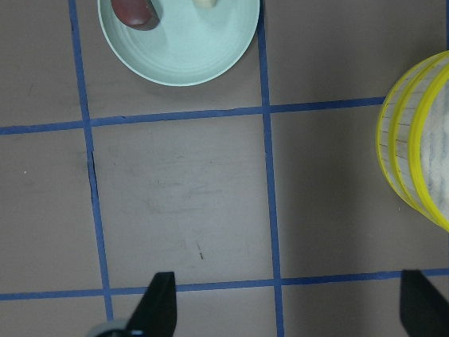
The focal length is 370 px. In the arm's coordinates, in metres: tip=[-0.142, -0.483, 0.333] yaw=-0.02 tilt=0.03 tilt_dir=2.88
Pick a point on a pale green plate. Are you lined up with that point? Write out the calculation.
Pale green plate: pixel (195, 44)
Going straight down, the gripper lands at: (274, 165)
Gap right in the picture ≈ -0.101 m
Gap up in the picture ≈ 0.160 m
Picture right, in the arm's axes = (cos(yaw), sin(yaw)) = (cos(-0.02), sin(-0.02)) = (1.000, -0.020)
Picture up, in the arm's axes = (-sin(yaw), cos(yaw)) = (0.020, 1.000)
Move = gap right × picture right + gap up × picture up = -0.101 × (1.000, -0.020) + 0.160 × (0.020, 1.000) = (-0.098, 0.162) m
New position = tip + move = (-0.142, -0.483) + (-0.098, 0.162) = (-0.240, -0.321) m
Length of the move = √((-0.098)² + 0.162²) = 0.189 m
Lined up (within 0.02 m)? 0.189 ≥ 0.02, so no
